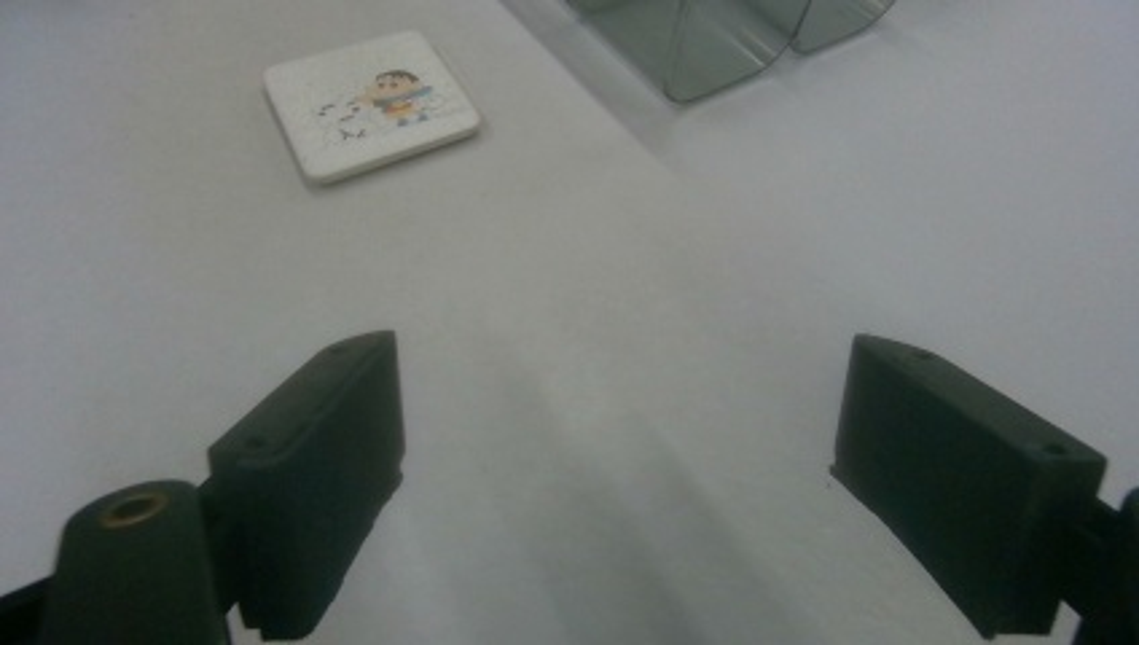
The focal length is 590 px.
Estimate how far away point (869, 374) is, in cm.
8.5
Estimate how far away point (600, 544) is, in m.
0.136
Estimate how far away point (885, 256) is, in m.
0.182
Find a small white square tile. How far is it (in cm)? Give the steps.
Location: (369, 100)
Edge pixels: (285, 130), (451, 74)
Apparent size = sqrt((451 - 285)^2 + (130 - 74)^2) = 175 px
Physical size ≈ 5.9 cm
Distance = focal length * physical size / apparent size = 590 * 5.9 / 175 = 19.9 cm
